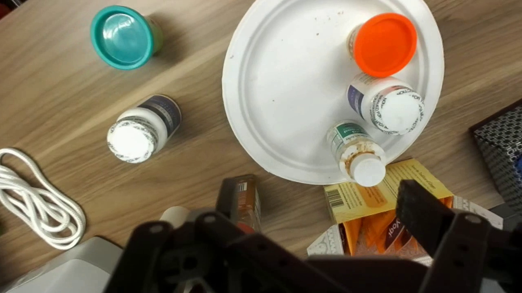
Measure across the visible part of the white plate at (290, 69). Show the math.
Actual span ≈ 21.9 cm
Opposite edges: (223, 92), (440, 92)
Apparent span = 440 − 223 = 217 px
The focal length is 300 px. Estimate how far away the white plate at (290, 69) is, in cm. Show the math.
Depth = focal length × actual span / apparent span = 300 × 21.9 / 217 = 30.3 cm
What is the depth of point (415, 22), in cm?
28.1
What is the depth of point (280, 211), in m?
0.38
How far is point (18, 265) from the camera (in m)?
0.42
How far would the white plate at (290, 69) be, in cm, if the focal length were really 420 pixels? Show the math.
Depth = focal length × actual span / apparent span = 420 × 21.9 / 217 = 42.4 cm
